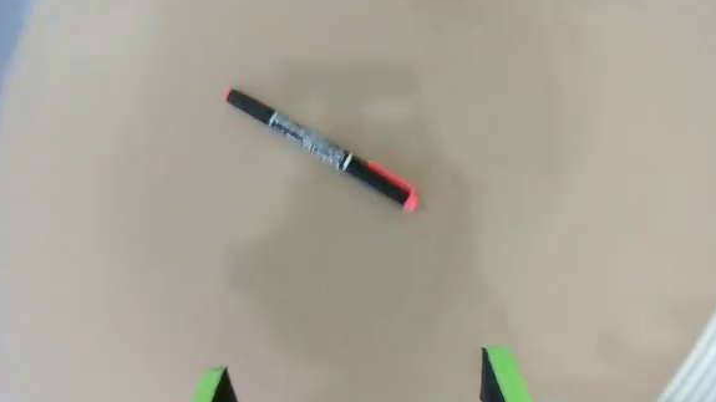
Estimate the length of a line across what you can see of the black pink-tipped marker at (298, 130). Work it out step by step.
True size: about 13.5 cm
Endpoints: (231, 90), (417, 203)
Size in pixels = sqrt((417 - 231)^2 + (203 - 90)^2) = 218 px
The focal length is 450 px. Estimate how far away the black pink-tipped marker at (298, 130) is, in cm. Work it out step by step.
Depth = focal length * true size / size in pixels = 450 * 13.5 / 218 = 27.9 cm
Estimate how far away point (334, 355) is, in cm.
30.8
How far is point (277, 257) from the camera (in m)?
0.294
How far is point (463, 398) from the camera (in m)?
0.310
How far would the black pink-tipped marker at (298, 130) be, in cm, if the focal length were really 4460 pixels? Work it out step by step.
Depth = focal length * true size / size in pixels = 4460 * 13.5 / 218 = 276.2 cm
